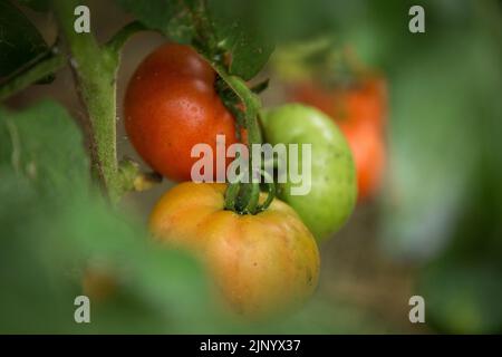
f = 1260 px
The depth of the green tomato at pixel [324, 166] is 22.3 in.
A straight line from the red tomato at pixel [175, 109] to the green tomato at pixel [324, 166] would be 3.2 in long.
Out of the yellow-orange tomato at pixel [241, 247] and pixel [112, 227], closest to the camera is pixel [112, 227].
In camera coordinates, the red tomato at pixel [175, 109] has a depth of 20.6 in.
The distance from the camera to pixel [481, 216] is 16.1 in.
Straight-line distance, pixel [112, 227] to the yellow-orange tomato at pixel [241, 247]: 6.0 in.
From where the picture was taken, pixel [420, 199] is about 15.4 in away.
